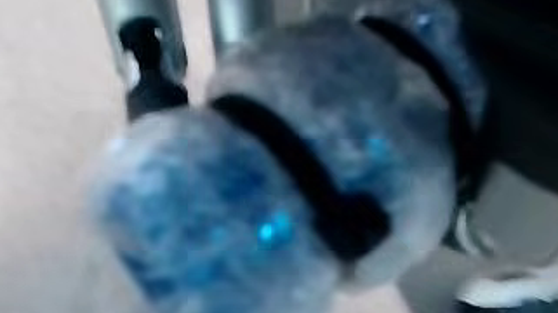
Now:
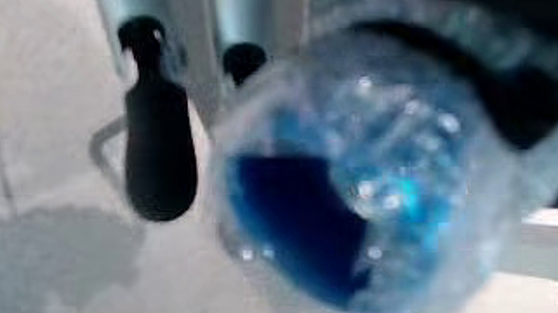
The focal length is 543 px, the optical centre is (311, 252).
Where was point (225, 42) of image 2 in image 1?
on the gripper
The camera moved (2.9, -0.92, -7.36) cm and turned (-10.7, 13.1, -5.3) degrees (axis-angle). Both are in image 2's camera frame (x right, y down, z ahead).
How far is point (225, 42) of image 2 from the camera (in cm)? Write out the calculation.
Match in image 1: it moves with the camera, so can't triangulate
Estimated depth ≈ 14.7 cm
